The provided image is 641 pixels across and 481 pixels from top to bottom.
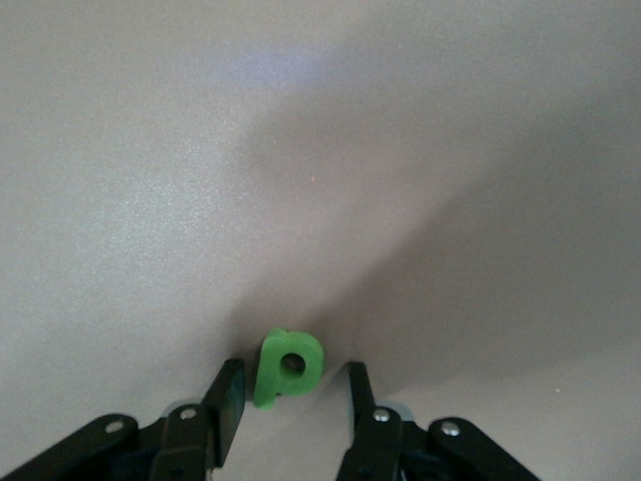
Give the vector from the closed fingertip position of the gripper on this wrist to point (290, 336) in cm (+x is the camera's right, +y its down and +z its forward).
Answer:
(-0.1, -2.4, -1.5)

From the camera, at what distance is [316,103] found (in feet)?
0.442

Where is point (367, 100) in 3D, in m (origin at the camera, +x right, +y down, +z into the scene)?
(0.015, -0.049, 0.134)

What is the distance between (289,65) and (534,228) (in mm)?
106

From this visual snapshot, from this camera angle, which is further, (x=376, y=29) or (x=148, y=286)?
(x=148, y=286)

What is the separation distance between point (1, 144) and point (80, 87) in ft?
0.123

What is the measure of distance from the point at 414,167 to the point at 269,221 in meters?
0.056

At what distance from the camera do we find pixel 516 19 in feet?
0.419

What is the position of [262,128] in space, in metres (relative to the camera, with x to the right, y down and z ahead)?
(-0.021, -0.040, 0.137)

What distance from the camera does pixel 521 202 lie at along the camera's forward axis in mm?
140

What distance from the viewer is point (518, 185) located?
0.456 ft

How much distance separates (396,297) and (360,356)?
2.8cm

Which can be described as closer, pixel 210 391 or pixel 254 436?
pixel 210 391

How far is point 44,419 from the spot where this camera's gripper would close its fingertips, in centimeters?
10.9

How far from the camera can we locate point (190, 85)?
0.135m

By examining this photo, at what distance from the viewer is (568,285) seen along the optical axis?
14.6 cm

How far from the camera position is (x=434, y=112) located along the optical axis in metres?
0.134

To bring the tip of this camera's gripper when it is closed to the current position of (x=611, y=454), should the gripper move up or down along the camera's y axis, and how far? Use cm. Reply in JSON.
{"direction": "down", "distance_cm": 2.9}

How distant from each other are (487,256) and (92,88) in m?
0.155

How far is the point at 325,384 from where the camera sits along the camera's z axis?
0.157m

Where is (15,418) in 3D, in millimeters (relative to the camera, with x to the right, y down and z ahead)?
(-131, 75, 164)

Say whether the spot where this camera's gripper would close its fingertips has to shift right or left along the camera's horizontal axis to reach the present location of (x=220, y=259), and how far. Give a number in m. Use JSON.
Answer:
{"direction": "left", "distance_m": 0.028}

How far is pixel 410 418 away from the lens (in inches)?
6.25
